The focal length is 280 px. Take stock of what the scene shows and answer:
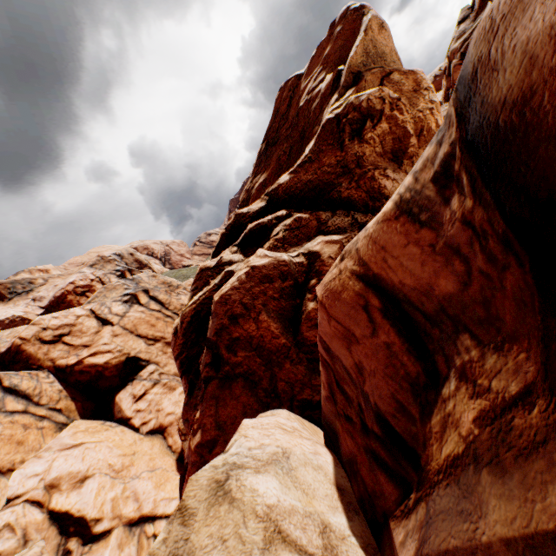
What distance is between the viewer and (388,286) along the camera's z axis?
501cm

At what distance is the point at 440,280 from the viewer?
162 inches

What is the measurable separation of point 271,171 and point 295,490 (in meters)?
18.8

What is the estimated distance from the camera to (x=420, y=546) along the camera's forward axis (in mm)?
3244

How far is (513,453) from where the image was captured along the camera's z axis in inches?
104

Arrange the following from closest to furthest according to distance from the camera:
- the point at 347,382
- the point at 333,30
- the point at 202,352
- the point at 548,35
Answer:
the point at 548,35, the point at 347,382, the point at 202,352, the point at 333,30

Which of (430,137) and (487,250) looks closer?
(487,250)

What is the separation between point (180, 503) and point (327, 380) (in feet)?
12.2

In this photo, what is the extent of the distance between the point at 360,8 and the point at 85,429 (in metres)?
31.9

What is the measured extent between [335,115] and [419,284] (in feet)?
36.8

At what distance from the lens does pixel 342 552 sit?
4.36 metres

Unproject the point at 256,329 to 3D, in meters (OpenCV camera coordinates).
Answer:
(-0.71, 1.73, 9.33)

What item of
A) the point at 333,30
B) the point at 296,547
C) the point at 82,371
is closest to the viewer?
the point at 296,547

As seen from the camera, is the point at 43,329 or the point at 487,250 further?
the point at 43,329

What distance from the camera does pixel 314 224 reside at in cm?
1212

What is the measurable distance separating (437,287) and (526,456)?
2207 millimetres

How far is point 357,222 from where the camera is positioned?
12.2 meters

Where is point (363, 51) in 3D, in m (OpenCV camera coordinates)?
(4.56, -12.06, 14.82)

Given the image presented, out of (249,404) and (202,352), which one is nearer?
(249,404)

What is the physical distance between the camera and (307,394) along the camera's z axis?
9.35 m

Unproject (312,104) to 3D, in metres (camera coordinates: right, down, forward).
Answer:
(2.14, -10.82, 17.36)

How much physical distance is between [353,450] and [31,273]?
99.2 m

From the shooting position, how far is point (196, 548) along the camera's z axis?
161 inches
